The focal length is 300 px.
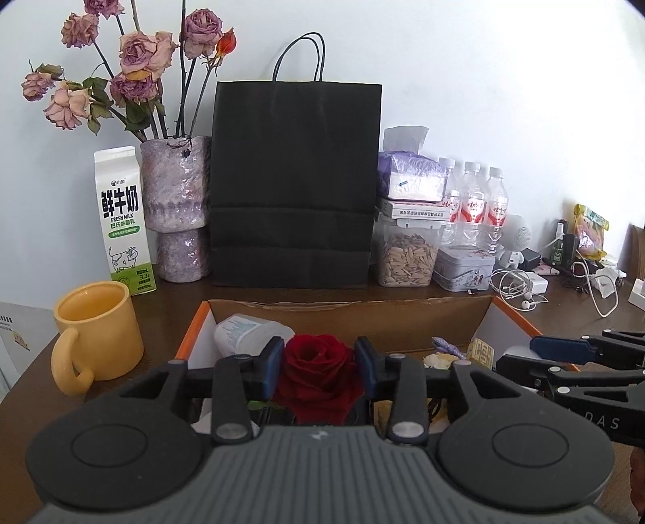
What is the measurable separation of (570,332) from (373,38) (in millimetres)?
615

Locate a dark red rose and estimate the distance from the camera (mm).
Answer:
[319,375], 128 mm

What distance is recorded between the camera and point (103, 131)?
44.2 cm

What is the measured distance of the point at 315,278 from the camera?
1.569ft

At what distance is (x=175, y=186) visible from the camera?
0.399 metres

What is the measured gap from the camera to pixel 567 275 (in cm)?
56.0

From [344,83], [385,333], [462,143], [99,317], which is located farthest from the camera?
[462,143]

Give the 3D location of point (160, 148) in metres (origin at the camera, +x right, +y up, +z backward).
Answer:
(-0.234, 0.176, -0.371)

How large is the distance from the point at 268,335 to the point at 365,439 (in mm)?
172

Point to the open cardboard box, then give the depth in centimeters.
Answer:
(351,312), 29.7 centimeters

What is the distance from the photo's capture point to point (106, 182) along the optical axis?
1.094 ft

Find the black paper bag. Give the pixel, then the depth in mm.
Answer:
(294,181), 428 mm

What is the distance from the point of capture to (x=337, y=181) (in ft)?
1.404

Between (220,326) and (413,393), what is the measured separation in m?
0.209

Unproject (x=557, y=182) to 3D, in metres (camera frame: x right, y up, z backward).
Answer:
(0.599, 0.218, -0.563)

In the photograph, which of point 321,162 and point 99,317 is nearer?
point 99,317

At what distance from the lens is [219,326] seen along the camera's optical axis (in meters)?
0.252

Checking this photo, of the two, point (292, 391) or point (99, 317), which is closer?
point (292, 391)

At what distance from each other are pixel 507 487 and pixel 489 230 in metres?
0.612

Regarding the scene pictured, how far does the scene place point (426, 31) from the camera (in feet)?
1.401
